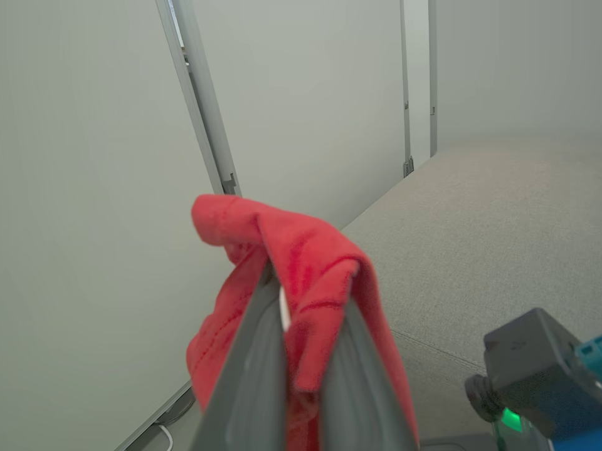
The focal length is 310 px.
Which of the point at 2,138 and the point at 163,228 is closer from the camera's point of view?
the point at 2,138

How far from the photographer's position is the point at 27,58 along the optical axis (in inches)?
17.15

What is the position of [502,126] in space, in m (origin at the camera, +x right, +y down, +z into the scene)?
(0.858, -0.423, 1.250)

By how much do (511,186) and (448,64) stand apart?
0.860 m

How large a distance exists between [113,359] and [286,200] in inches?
22.29

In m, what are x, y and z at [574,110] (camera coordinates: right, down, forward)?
(1.027, -0.431, 1.072)

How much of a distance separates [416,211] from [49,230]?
0.691 meters

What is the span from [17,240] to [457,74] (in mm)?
1530

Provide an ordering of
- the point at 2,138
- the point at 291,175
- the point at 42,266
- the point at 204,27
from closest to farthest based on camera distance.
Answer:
1. the point at 2,138
2. the point at 42,266
3. the point at 204,27
4. the point at 291,175

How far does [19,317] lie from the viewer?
480mm

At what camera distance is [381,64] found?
4.008ft

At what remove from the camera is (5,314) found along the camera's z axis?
0.466 metres

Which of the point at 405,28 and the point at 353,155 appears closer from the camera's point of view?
the point at 353,155

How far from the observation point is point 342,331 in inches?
2.69

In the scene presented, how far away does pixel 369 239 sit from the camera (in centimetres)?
62.7

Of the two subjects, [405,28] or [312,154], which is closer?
[312,154]

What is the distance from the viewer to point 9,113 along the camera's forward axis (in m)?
0.432

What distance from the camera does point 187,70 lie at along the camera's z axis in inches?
25.22

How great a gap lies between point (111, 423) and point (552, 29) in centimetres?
172.4

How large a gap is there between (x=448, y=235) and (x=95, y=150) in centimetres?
65.0

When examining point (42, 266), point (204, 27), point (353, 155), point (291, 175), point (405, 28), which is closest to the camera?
point (42, 266)

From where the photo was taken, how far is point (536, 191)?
643 millimetres

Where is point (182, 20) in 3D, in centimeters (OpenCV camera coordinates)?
(-24.0, -41.6, 60.2)
